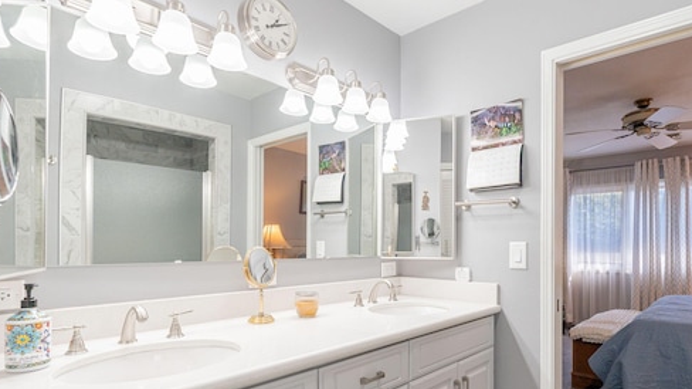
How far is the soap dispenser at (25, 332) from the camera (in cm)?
96.7
